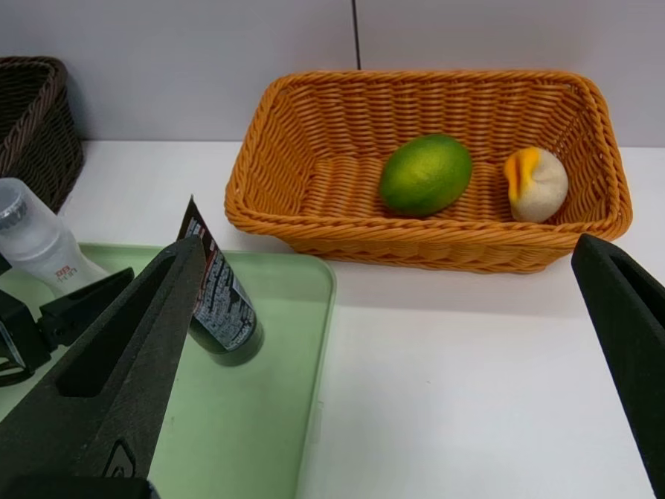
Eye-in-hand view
A curtain drawn sideways across the camera's view hides the bottle at <25, 231> sooner than the green fruit at <428, 168>. Was it drawn from the left or right?
left

Were this image turned on its side clockwise, would the green fruit at <428, 168> be shown below or above the bottle at <25, 231>?
below

Suppose the image is mirrored so that its left and right trade places. Is the green tray at <230, 447> then on the right or left side?
right

